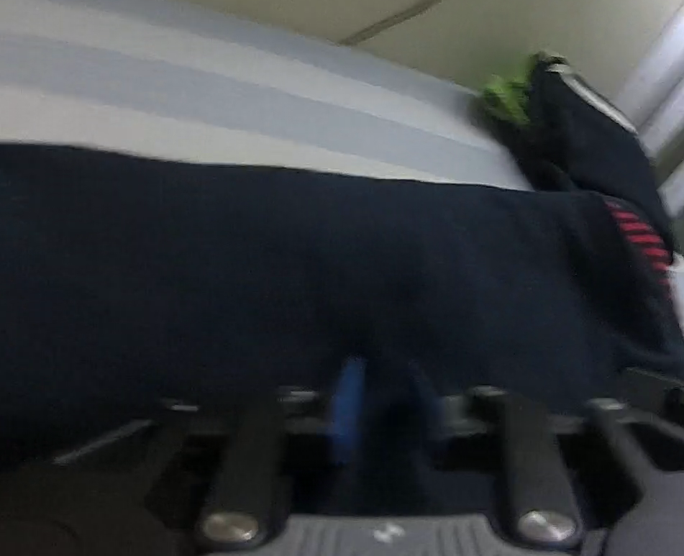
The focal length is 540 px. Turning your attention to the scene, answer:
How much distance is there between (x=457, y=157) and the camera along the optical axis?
1.475ft

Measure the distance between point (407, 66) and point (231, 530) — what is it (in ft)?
1.839

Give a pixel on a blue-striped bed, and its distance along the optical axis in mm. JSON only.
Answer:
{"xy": [87, 63], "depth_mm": 298}

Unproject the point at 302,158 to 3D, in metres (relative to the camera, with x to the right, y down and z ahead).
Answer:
(-0.026, -0.076, 0.337)

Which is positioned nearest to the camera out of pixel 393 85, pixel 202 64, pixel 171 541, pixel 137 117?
pixel 171 541

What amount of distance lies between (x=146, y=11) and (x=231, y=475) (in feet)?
1.360

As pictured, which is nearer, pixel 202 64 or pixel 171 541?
pixel 171 541

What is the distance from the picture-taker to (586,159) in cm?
47.6

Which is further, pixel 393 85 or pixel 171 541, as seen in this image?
pixel 393 85

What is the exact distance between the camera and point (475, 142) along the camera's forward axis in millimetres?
496

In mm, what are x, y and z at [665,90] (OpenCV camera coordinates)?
(472, -270, 643)

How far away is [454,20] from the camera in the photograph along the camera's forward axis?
0.515 meters

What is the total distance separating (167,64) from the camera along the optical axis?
0.341 metres

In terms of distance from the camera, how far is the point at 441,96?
0.537m

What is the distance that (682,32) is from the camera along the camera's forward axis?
0.584 meters

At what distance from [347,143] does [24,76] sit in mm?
230

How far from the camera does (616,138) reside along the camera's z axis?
494mm

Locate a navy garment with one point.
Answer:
(172, 279)

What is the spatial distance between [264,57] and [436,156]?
6.56 inches
